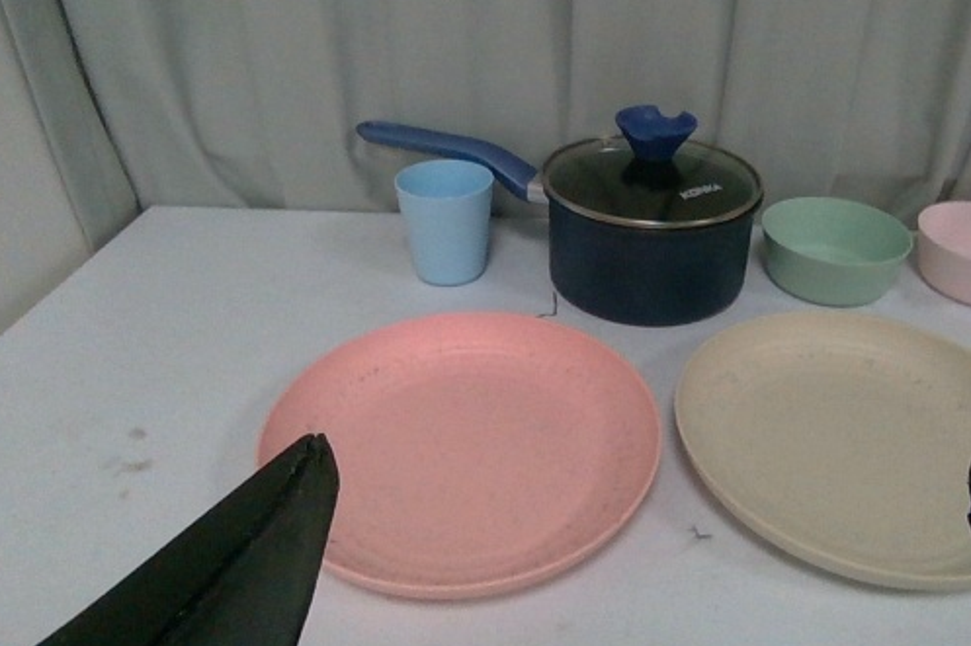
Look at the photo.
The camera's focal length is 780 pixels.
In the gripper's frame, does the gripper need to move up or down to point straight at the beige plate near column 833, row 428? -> Shift down.
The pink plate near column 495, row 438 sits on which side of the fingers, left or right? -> I'd say left.
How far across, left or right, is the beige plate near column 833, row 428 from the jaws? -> My estimate is 16 centimetres to the right.
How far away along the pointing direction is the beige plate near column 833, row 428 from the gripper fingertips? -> I'd say 29 centimetres.
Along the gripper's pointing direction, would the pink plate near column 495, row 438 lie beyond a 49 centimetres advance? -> No
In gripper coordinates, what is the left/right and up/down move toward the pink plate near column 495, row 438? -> It's 5 centimetres to the left and 25 centimetres down.
